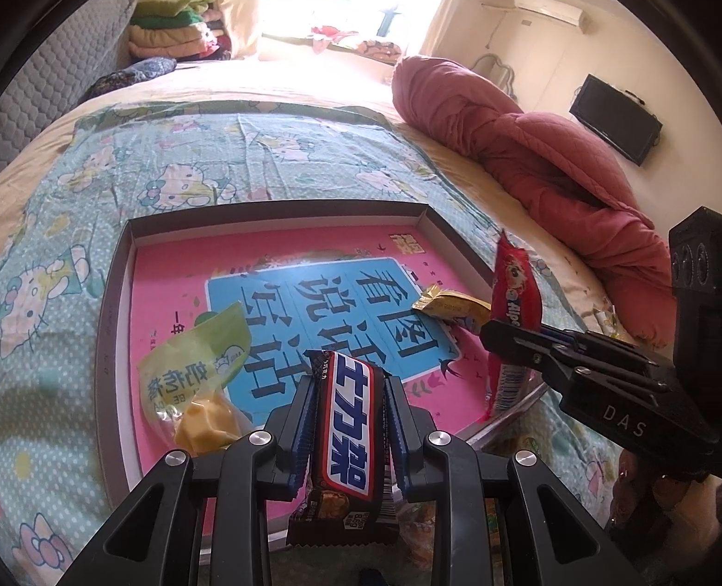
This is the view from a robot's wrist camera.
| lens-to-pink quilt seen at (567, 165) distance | 49.8 centimetres |
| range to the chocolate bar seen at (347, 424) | 9.2 centimetres |
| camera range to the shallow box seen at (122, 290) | 14.1 centimetres |
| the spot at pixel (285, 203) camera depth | 23.0 centimetres |
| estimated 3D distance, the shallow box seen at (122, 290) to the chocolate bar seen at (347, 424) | 16.9 centimetres |
